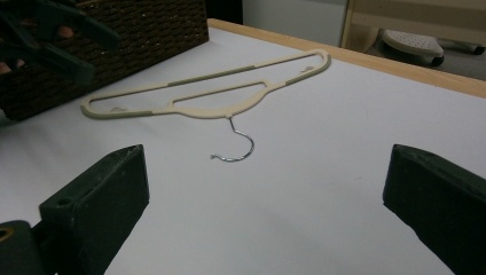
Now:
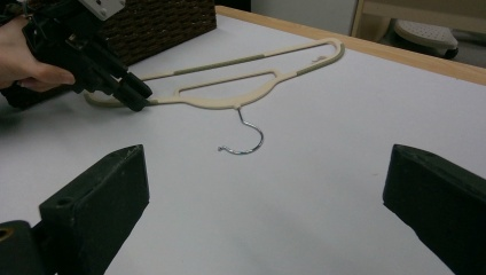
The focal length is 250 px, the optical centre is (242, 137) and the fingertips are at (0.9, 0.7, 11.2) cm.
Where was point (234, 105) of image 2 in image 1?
[226, 114]
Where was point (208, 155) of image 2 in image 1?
[200, 163]
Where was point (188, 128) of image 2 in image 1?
[182, 138]
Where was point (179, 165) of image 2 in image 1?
[173, 173]
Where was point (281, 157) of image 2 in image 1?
[271, 163]
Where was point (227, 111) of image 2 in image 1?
[219, 121]
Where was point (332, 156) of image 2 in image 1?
[321, 162]
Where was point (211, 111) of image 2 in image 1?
[204, 121]
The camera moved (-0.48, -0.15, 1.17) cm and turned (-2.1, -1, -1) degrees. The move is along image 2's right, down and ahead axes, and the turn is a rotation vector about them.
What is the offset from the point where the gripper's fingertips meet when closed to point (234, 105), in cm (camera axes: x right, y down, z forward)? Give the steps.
In image 1: (226, 114)
Lens distortion: small
With the camera's turn undone = (226, 114) rotated by (2.1, 1, 1) degrees = (231, 105)
Disparity in x = 231 - 234 = -3 px, too small to triangulate
Estimated depth ~ 31.8 cm
Right of the camera = (x - centre x) * depth / focal length = (234 - 242) * 31.8 / 250 = -1.0 cm
Down from the camera = (y - centre y) * depth / focal length = (105 - 137) * 31.8 / 250 = -4.1 cm
From the fingertips = (right, down, depth) - fingertips = (-1.0, -4.1, 31.8) - (0.9, 0.7, 11.2) = (-1.9, -4.8, 20.6) cm
Between the fingers? no
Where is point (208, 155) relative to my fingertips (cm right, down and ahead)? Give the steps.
In image 1: (200, 163)
Lens distortion: small
With the camera's turn undone = (200, 163) rotated by (2.1, 1, 1) degrees = (204, 153)
Disparity in x = 204 - 208 = -4 px, too small to triangulate
Estimated depth ~ 26.4 cm
Right of the camera = (x - centre x) * depth / focal length = (208 - 242) * 26.4 / 250 = -3.6 cm
Down from the camera = (y - centre y) * depth / focal length = (155 - 137) * 26.4 / 250 = 1.9 cm
From the fingertips = (right, down, depth) - fingertips = (-3.6, 1.9, 26.4) - (0.9, 0.7, 11.2) = (-4.5, 1.2, 15.2) cm
Between the fingers? no
